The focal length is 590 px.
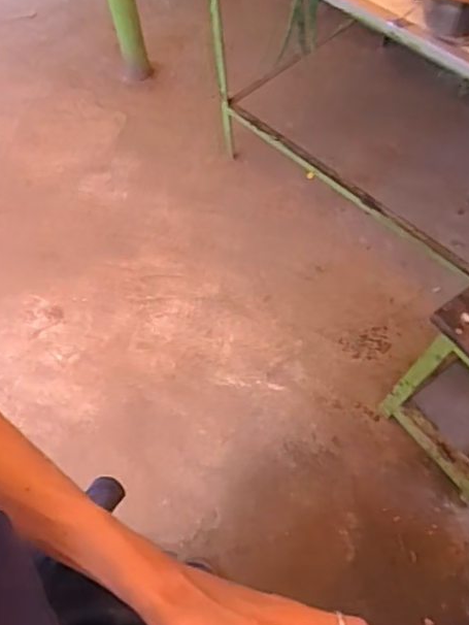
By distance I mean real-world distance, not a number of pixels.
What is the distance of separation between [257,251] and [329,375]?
436 mm

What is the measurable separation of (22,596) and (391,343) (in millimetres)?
1370

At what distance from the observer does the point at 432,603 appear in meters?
1.266

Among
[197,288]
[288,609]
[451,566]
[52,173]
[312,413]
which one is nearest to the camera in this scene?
[288,609]

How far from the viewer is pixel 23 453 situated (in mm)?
402

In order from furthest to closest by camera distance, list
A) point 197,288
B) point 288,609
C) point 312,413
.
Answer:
point 197,288, point 312,413, point 288,609

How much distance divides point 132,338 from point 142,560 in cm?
122.1

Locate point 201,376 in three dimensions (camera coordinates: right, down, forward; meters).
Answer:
(-0.086, 0.166, 1.530)

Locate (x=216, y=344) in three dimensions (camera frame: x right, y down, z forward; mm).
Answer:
(-48, 86, 1585)

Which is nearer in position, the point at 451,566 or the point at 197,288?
the point at 451,566

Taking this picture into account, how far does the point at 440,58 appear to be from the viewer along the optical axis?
1.087 metres

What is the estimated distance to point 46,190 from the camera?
6.167 feet

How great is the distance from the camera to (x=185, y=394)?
151.5cm

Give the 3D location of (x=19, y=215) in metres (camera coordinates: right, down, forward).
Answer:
(-0.687, -0.311, 1.846)

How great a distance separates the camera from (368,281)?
1.662 meters

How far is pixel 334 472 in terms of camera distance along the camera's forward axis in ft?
4.648

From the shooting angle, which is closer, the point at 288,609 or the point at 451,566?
the point at 288,609

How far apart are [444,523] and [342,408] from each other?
33.4 cm

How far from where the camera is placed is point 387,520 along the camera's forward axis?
136.4 cm

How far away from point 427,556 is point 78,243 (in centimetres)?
125.1

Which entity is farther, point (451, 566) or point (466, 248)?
point (466, 248)

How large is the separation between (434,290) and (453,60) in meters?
0.738

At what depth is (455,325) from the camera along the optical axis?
3.464 ft
